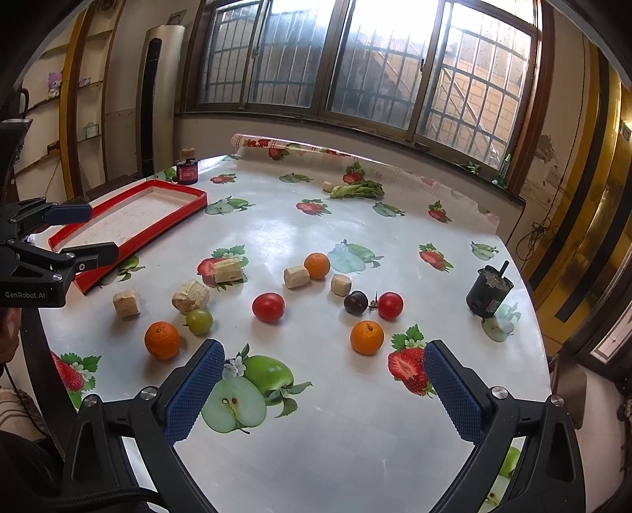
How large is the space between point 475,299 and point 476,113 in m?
1.466

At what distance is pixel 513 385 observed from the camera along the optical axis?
22.3 cm

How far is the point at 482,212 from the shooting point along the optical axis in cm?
60.8

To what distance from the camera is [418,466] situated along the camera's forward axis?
0.493 ft

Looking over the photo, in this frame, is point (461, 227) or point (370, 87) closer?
point (461, 227)

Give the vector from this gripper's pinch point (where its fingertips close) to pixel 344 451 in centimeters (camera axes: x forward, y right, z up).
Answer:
(3.2, 1.7, -11.2)

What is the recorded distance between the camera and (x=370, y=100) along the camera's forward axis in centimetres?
128.9

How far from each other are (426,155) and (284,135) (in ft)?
2.998

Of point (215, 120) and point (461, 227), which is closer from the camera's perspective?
point (461, 227)

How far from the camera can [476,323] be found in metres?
0.310

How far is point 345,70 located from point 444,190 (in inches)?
50.20

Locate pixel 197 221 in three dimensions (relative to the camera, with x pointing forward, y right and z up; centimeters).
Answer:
(38.7, -22.2, 8.9)

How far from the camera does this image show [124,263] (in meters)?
0.270

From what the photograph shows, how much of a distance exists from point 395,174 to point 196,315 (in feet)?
2.085

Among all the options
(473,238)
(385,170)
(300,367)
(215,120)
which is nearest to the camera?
(300,367)

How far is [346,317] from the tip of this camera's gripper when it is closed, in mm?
155

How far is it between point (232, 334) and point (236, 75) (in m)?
2.266

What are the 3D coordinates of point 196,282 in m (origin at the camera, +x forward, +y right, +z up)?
(0.234, -0.133, -0.011)

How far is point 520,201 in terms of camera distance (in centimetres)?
100.8

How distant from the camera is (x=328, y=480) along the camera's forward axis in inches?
5.44

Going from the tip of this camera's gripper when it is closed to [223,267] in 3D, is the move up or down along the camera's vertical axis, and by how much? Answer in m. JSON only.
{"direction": "up", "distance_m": 0.041}

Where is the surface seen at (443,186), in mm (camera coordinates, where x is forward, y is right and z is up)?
(614, 351, 247)

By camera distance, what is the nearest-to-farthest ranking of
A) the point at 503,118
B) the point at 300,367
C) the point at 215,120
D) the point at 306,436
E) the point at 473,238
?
the point at 306,436 → the point at 300,367 → the point at 473,238 → the point at 503,118 → the point at 215,120

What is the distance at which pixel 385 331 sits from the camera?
274 millimetres

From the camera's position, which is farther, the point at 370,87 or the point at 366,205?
the point at 370,87

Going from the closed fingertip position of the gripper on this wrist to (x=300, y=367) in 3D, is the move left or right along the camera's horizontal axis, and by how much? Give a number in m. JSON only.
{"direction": "left", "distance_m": 0.022}

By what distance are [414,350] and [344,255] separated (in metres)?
0.186
